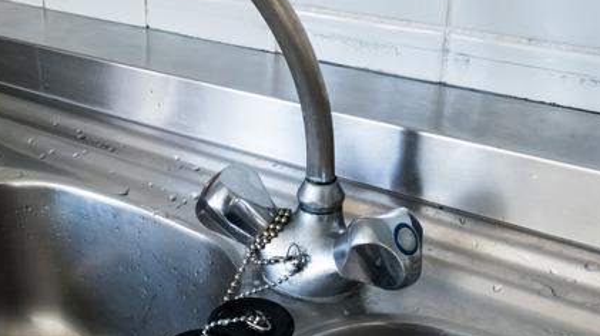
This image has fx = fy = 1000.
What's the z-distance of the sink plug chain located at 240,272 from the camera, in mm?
630 millimeters
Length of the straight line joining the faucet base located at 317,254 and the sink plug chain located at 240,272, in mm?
55 millimeters
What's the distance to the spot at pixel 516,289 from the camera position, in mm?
609 millimeters
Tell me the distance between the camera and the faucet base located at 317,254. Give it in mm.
604 millimeters
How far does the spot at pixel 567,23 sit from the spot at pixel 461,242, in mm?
172 millimeters
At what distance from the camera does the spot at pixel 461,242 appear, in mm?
651 millimeters
